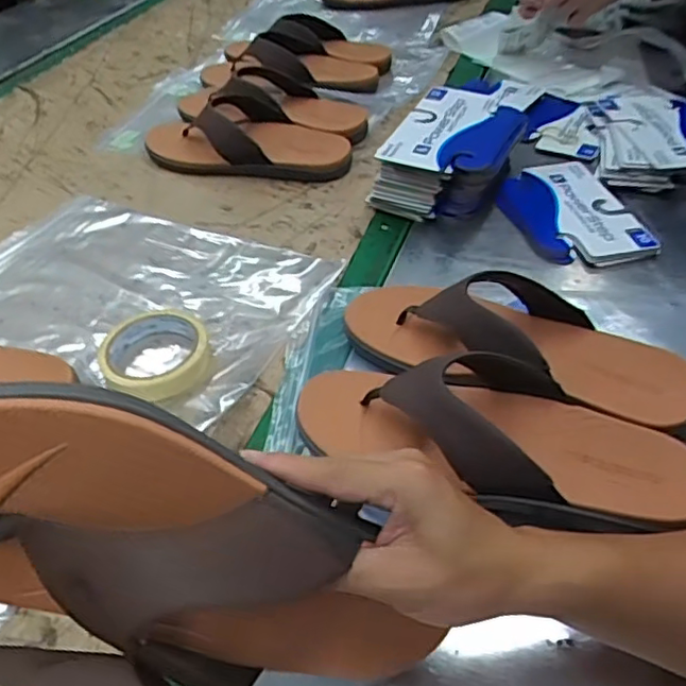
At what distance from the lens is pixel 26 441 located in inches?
9.52

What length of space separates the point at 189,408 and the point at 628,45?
96.3 cm

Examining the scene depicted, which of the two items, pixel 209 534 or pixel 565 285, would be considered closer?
pixel 209 534

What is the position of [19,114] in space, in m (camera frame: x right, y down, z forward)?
(-0.509, -0.361, 1.022)

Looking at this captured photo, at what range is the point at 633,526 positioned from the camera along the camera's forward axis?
406 mm

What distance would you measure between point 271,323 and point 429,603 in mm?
371

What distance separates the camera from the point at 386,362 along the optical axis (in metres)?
0.552

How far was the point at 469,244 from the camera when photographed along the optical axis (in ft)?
2.298

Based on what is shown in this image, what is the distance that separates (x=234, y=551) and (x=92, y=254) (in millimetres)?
574

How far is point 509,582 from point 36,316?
535mm

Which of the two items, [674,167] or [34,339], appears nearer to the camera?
[34,339]

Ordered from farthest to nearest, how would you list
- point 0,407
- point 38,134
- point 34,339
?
point 38,134 → point 34,339 → point 0,407

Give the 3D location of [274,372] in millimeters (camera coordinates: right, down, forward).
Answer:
(-60, 26, 569)

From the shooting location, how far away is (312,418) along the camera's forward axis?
0.488 meters

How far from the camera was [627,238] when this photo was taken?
0.667 metres

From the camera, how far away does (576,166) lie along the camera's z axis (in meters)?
0.779

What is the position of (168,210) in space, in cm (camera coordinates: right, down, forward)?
(-21.0, -15.9, 78.1)

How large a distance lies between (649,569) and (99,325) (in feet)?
1.663

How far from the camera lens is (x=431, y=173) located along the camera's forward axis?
2.206 feet

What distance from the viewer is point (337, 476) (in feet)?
0.976

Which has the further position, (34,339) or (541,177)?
(541,177)

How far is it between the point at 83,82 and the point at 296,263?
691 mm

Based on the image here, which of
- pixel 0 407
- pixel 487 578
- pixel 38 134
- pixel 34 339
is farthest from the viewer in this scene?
pixel 38 134
